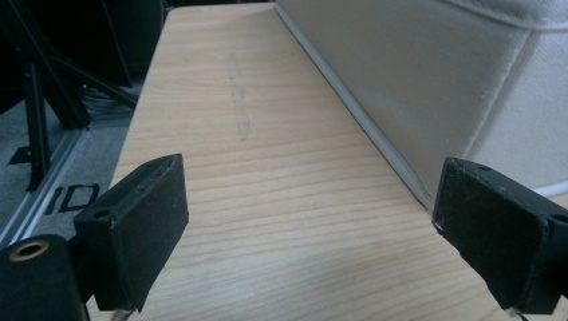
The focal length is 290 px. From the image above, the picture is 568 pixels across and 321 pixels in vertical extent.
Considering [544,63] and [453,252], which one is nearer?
[544,63]

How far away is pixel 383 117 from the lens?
0.18 m

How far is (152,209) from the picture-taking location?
2.95 inches

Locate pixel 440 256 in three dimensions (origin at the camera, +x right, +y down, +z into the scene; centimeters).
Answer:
(7.2, 4.4, 13.4)

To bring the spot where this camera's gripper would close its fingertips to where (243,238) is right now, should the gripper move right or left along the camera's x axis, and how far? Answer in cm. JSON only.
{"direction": "left", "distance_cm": 3.0}

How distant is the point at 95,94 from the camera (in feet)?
4.34

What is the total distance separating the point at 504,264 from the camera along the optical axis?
68mm

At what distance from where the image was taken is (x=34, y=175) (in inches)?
39.32

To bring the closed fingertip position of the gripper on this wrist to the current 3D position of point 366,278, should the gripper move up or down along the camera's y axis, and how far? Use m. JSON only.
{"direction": "down", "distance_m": 0.044}

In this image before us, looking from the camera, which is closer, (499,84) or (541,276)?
(541,276)

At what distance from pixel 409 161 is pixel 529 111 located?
63 mm

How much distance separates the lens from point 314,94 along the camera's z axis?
0.24 meters

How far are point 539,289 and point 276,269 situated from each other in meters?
0.09

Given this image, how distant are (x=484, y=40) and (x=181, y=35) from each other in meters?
0.33

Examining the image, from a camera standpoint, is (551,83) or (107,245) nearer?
(107,245)

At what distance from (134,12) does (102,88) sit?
36.7 centimetres

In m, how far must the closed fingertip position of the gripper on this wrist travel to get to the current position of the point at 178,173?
0.05

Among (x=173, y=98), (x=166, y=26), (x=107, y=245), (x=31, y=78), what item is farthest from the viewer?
(x=31, y=78)

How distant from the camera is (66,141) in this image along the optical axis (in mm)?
1173

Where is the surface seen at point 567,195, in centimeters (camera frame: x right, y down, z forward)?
(15.6, 1.9, 15.9)

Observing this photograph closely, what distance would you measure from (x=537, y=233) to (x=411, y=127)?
0.10m

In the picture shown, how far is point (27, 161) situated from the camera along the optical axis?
108.1 cm

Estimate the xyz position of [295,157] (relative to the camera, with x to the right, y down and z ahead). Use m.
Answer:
(0.007, -0.002, 0.186)

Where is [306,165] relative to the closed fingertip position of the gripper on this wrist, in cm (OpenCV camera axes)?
(0.4, -0.5, 6.7)

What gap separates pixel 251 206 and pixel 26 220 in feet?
3.59

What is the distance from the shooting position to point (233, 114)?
0.22m

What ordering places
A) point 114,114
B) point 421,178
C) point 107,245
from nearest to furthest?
point 107,245, point 421,178, point 114,114
